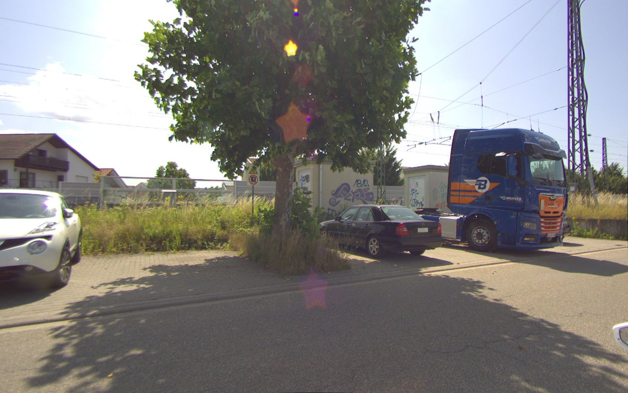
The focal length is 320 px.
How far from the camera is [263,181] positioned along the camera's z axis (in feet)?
98.0

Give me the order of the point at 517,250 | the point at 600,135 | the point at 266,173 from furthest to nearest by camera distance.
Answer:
the point at 600,135 → the point at 266,173 → the point at 517,250

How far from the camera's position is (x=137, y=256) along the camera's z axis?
26.0 feet

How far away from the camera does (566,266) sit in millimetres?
7723

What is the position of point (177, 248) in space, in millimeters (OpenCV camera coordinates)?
(-4033, 1381, 9336)

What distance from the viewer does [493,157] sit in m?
10.4

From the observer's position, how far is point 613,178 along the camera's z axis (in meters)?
64.0

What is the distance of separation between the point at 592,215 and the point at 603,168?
53796 millimetres

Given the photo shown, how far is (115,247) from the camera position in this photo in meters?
8.80

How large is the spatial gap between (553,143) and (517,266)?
486 cm

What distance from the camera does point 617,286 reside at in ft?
19.5

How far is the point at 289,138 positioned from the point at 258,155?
1.88 m

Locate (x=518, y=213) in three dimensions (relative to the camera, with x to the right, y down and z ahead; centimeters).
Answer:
(576, 38, 916)

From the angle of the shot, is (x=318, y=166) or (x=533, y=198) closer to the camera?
(x=533, y=198)

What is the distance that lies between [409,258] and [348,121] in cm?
364

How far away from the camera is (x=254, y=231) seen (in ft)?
30.5

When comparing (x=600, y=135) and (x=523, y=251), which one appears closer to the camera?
(x=523, y=251)

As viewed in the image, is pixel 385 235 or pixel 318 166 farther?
pixel 318 166

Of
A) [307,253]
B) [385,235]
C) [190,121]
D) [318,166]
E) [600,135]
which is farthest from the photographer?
[600,135]

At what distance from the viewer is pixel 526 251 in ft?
31.6

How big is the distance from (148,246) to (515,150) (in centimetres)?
1087

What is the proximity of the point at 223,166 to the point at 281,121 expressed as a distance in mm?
2144

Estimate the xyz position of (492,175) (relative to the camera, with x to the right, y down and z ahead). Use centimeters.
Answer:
(536, -69, 979)
